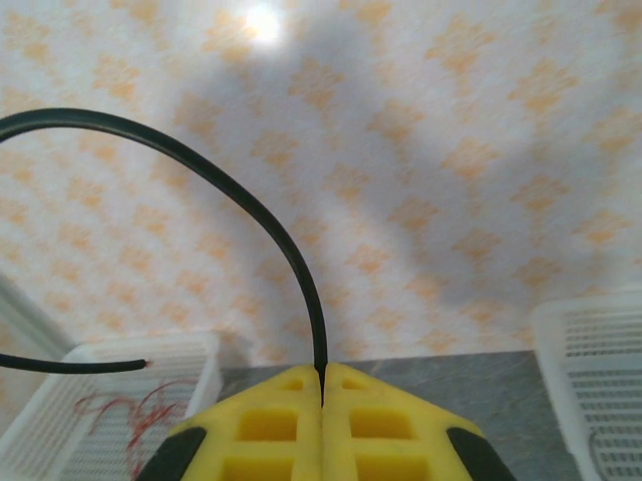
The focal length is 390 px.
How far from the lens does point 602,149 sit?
1.331 ft

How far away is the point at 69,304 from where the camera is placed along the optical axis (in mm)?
703

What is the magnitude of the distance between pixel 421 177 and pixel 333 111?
0.13m

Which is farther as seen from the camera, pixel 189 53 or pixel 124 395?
pixel 124 395

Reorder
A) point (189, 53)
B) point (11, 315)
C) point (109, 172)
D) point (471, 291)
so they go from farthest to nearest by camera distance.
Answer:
point (11, 315)
point (471, 291)
point (109, 172)
point (189, 53)

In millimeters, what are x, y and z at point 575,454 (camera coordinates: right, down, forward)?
(254, 220, 394)

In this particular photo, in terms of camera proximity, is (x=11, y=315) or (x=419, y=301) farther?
(x=11, y=315)

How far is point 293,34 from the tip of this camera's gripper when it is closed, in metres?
0.37

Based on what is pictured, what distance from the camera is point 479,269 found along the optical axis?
0.53 meters

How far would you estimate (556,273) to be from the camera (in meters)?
0.51

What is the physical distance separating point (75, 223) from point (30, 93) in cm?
19.4

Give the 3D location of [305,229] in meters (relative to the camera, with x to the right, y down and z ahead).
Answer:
(-0.026, -0.010, 0.526)

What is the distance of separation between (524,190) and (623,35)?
16.7 centimetres

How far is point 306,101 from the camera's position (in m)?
0.42

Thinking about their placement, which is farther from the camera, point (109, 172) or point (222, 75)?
point (109, 172)

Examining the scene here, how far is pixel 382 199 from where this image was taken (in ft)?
1.58

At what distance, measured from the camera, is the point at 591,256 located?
0.49m

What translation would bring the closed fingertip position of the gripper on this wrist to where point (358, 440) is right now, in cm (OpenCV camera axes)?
(0.5, -0.3, -3.2)

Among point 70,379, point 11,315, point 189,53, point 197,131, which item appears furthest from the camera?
point 70,379

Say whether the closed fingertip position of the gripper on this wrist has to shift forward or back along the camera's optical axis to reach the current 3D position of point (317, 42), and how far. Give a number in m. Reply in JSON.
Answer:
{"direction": "forward", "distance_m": 0.286}

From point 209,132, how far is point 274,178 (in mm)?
92

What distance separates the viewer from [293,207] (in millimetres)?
507

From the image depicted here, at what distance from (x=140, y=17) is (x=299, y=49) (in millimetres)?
162

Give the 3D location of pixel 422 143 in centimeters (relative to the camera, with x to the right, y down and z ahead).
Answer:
(10.7, -10.2, 42.9)

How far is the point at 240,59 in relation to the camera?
1.311 feet

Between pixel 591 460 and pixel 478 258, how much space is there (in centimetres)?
24.2

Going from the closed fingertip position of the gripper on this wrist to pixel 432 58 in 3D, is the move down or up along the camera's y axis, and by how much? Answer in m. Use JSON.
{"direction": "up", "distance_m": 0.207}
